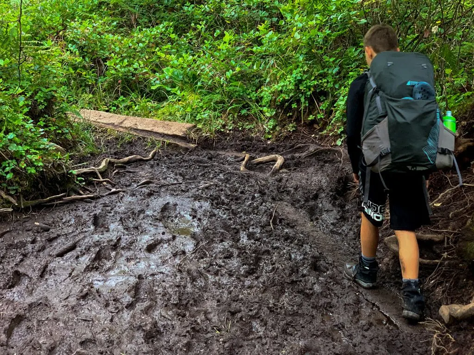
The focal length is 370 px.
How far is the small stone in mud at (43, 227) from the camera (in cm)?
396.9
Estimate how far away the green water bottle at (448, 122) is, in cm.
247.7
